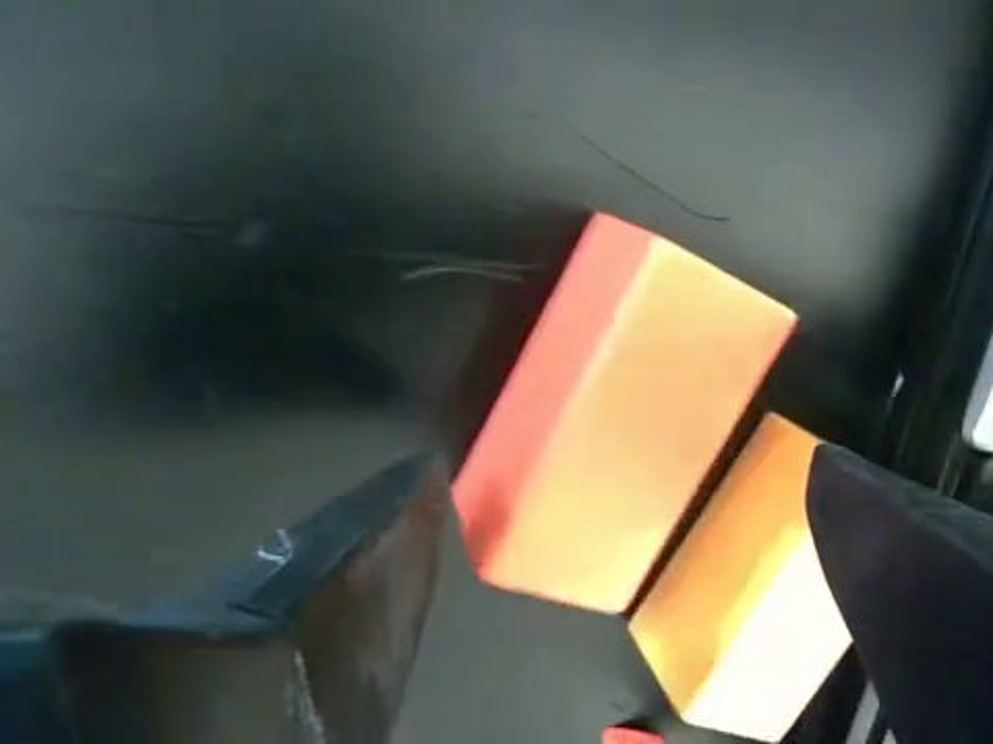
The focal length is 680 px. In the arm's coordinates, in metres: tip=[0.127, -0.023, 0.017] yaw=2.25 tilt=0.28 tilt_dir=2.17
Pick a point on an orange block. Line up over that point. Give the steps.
Orange block: pixel (737, 579)
Spot straight below the gripper: (630, 469)
Offset right in the picture ≈ 0.024 m
Offset up in the picture ≈ -0.029 m
Picture right, in the arm's axes = (cos(yaw), sin(yaw)) = (cos(2.25), sin(2.25)) = (-0.628, 0.778)
Picture up, in the arm's axes = (-sin(yaw), cos(yaw)) = (-0.778, -0.628)
Move = offset right × picture right + offset up × picture up = 0.024 × (-0.628, 0.778) + (-0.029) × (-0.778, -0.628) = (0.007, 0.037) m
Target = tip + move = (0.127, -0.023) + (0.007, 0.037) = (0.134, 0.014) m
Length of the move = √(0.007² + 0.037²) = 0.038 m
Lined up before moving (within 0.02 m)? 0.038 ≥ 0.02, so no
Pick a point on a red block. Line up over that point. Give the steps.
Red block: pixel (551, 424)
Spot straight below the gripper: (630, 469)
Offset right in the picture ≈ -0.013 m
Offset up in the picture ≈ 0.009 m
Picture right, in the arm's axes = (cos(yaw), sin(yaw)) = (cos(2.25), sin(2.25)) = (-0.628, 0.778)
Picture up, in the arm's axes = (-sin(yaw), cos(yaw)) = (-0.778, -0.628)
Move = offset right × picture right + offset up × picture up = -0.013 × (-0.628, 0.778) + 0.009 × (-0.778, -0.628) = (0.001, -0.016) m
Target = tip + move = (0.127, -0.023) + (0.001, -0.016) = (0.128, -0.039) m
Length of the move = √(0.001² + (-0.016)²) = 0.016 m
Lined up before moving (within 0.02 m)? 0.016 < 0.02, so yes
